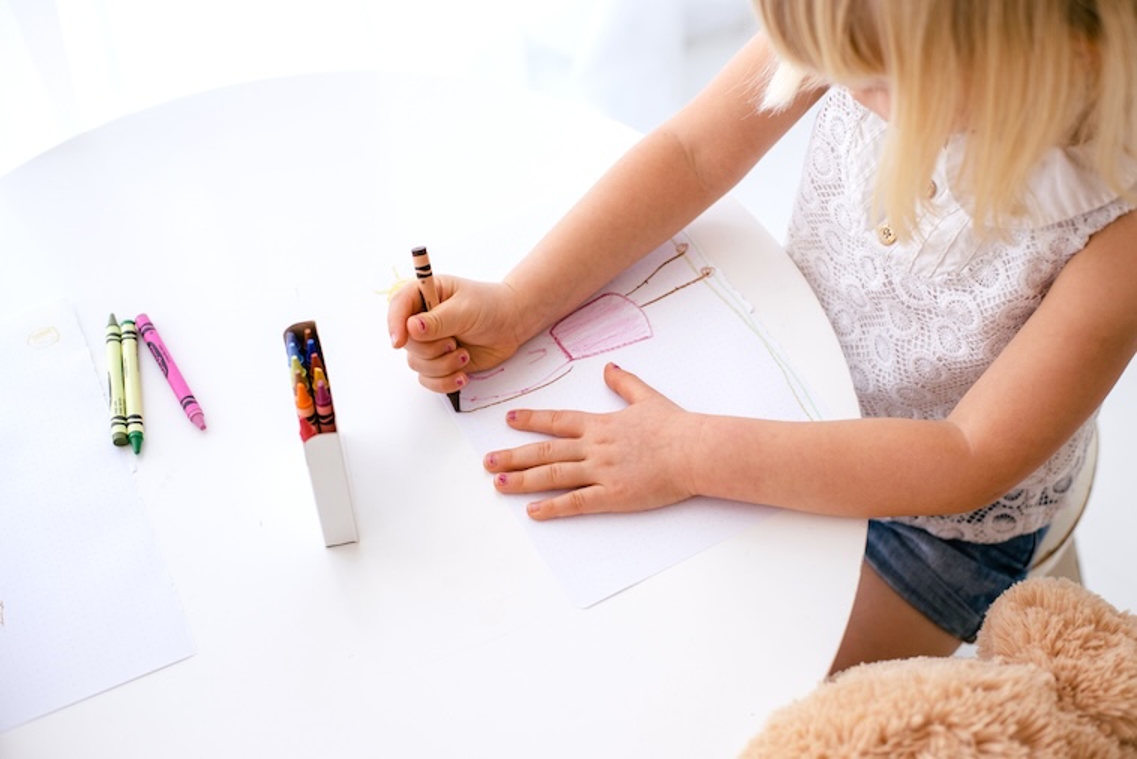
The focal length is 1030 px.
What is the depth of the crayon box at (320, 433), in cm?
58.1
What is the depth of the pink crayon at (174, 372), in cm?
67.6
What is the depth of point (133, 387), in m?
0.667
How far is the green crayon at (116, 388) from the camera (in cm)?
66.9
